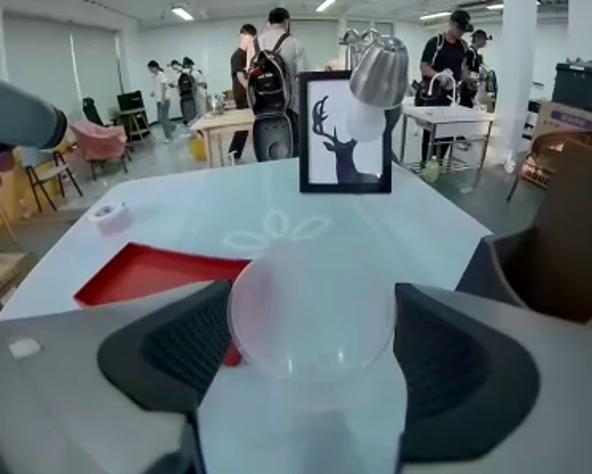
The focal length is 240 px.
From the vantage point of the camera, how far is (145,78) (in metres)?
4.112

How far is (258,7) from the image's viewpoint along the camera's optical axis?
11.466 feet

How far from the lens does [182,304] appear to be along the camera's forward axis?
0.076m

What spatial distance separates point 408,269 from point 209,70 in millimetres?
5647

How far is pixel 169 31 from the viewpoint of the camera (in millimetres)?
3619

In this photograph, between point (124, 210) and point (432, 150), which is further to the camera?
point (432, 150)

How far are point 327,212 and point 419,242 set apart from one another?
13.3 cm

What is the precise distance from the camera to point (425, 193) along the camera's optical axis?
0.348 meters

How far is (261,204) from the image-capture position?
37.5 centimetres

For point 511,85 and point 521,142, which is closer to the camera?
point 511,85

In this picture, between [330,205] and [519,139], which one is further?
[519,139]

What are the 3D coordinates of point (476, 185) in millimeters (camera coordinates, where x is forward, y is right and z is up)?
(1523, 1376, 325)

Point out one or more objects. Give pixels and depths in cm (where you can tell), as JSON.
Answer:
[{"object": "clear plastic cup", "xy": [307, 330]}, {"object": "tray", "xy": [148, 274], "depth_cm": 26.7}]

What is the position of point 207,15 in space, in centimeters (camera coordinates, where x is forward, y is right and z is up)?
(350.4, -201.0, 443.9)

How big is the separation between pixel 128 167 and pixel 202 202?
3.721 meters

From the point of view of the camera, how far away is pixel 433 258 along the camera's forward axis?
0.248 meters

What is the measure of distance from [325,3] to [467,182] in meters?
4.545

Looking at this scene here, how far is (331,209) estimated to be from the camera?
0.348 m
